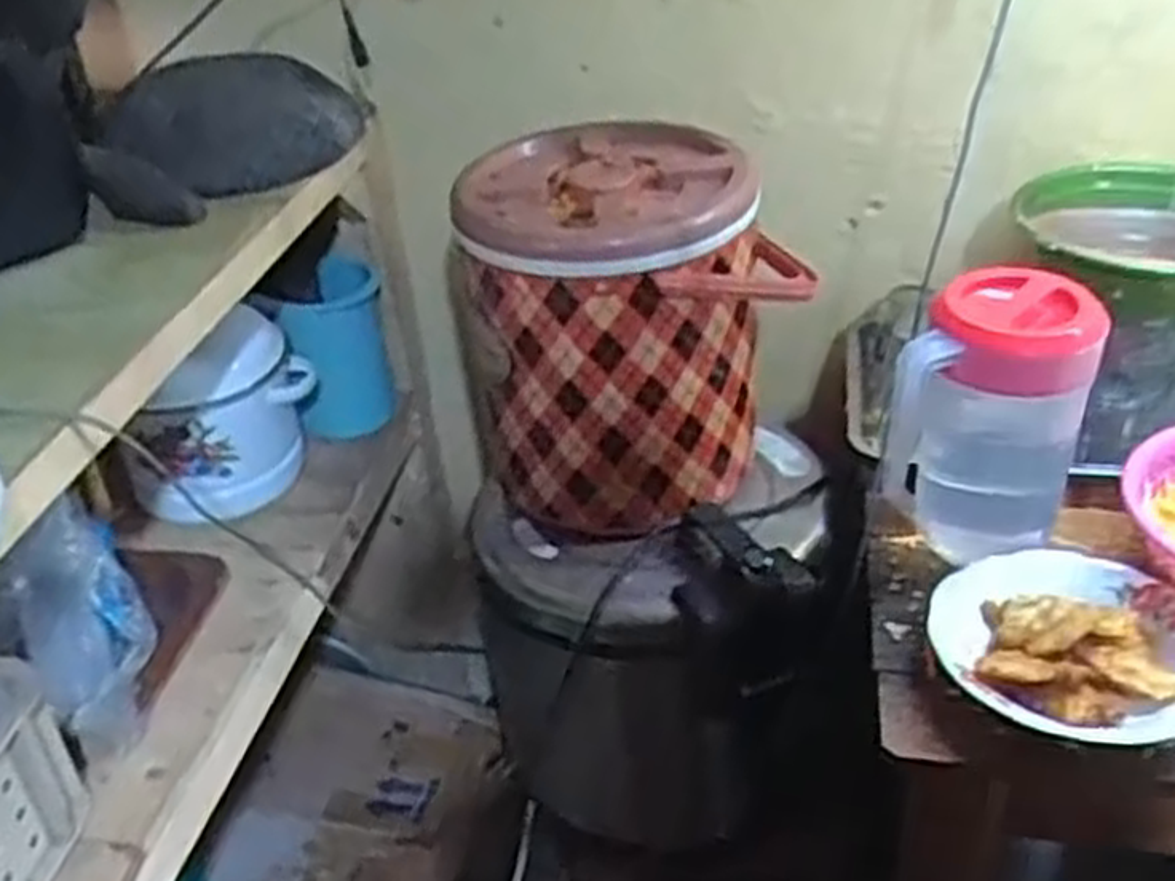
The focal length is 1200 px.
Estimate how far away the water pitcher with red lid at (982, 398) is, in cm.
97.7
